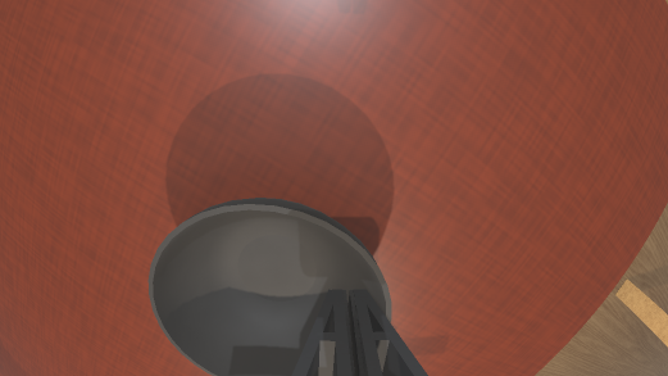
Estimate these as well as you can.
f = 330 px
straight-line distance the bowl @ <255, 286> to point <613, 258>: 13.1 inches
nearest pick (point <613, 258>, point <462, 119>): point <462, 119>
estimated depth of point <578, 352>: 46.4 inches
